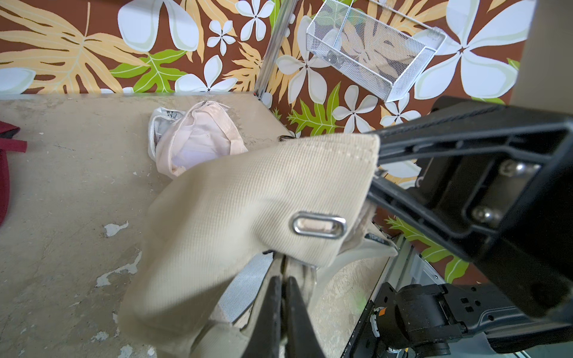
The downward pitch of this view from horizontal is 40°.
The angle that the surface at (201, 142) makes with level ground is 40°.
